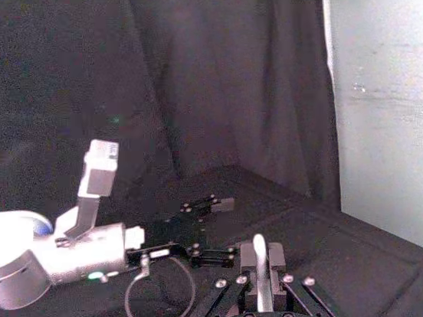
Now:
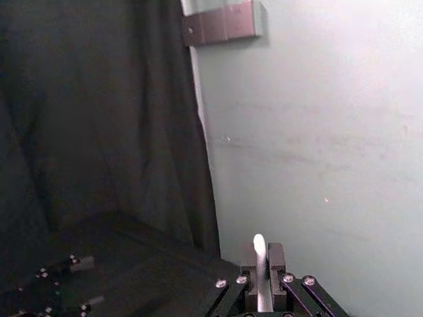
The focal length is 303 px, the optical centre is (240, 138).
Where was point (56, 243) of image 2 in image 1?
[185, 190]
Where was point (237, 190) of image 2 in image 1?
[370, 150]
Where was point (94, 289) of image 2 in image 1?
[228, 237]
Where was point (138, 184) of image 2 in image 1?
[259, 138]
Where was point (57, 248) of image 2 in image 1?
[187, 194]
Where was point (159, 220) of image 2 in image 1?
[278, 179]
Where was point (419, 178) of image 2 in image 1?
out of view
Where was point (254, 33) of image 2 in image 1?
out of view
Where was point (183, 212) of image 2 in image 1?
[304, 172]
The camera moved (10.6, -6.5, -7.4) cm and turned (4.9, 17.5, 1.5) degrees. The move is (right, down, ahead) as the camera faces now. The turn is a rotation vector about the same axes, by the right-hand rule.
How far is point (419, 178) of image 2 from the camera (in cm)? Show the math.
In image 1: out of view, so can't triangulate
Estimated depth ≈ 64.8 cm
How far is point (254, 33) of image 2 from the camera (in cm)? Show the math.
In image 1: out of view, so can't triangulate
Estimated depth ≈ 76.8 cm
